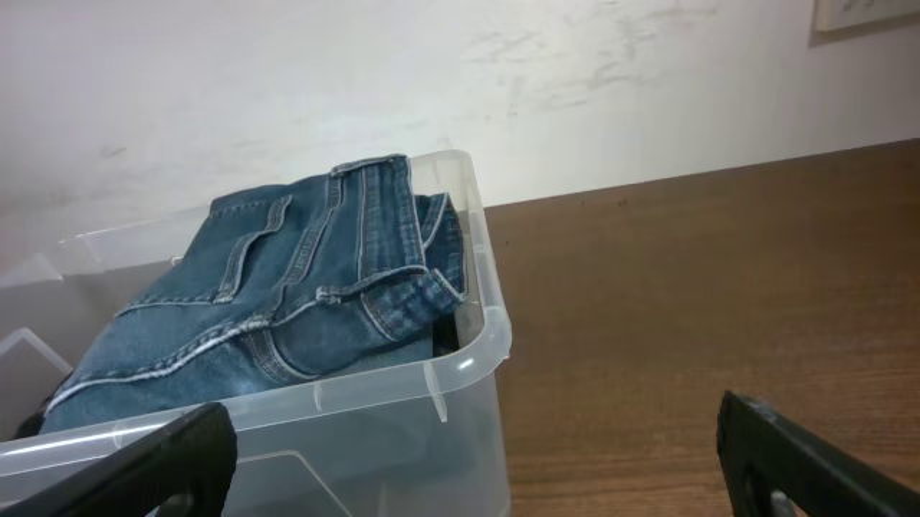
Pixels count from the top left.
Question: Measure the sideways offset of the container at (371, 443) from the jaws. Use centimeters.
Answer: 4.1 centimeters to the left

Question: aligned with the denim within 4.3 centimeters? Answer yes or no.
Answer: no

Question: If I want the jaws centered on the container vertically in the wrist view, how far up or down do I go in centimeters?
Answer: 10.1 centimeters down

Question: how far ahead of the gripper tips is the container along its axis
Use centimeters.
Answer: around 9.2 centimeters

